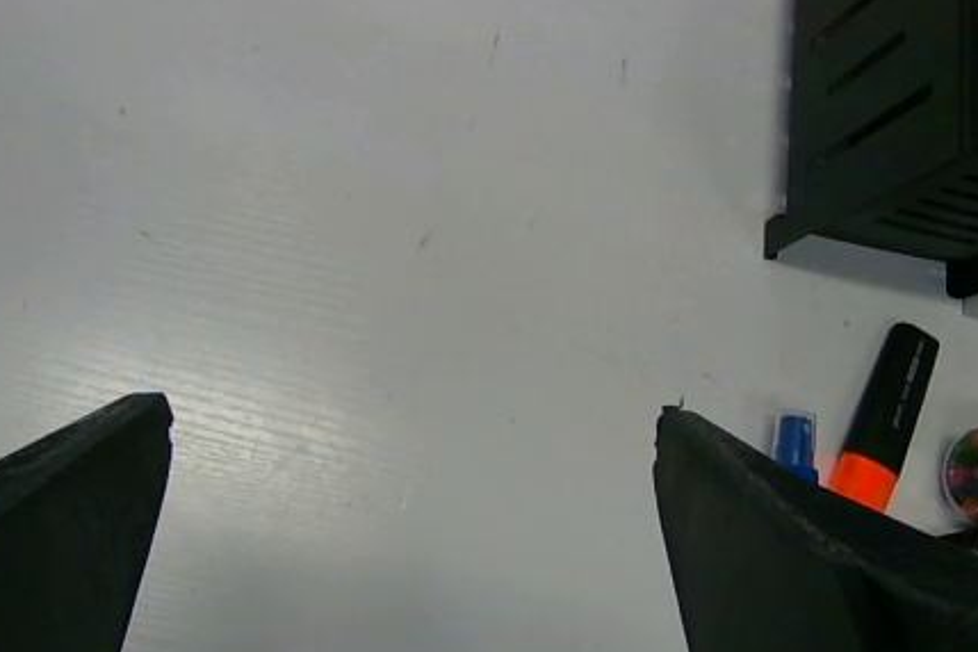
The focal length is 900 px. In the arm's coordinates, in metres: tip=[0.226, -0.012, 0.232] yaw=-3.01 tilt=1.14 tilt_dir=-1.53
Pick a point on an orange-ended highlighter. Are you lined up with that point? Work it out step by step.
Orange-ended highlighter: pixel (876, 450)
Where the gripper would land if lowered vertically: (320, 499)
Gap right in the image ≈ 0.244 m
Gap up in the image ≈ 0.025 m
Image right, in the arm's axes = (cos(yaw), sin(yaw)) = (cos(-3.01), sin(-3.01)) = (-0.991, -0.131)
Image up, in the arm's axes = (-sin(yaw), cos(yaw)) = (0.131, -0.991)
Move = gap right × image right + gap up × image up = 0.244 × (-0.991, -0.131) + 0.025 × (0.131, -0.991) = (-0.239, -0.057) m
Target = tip + move = (0.226, -0.012) + (-0.239, -0.057) = (-0.013, -0.069) m
Length of the move = √((-0.239)² + (-0.057)²) = 0.246 m
Lined up (within 0.02 m)? 0.246 ≥ 0.02, so no
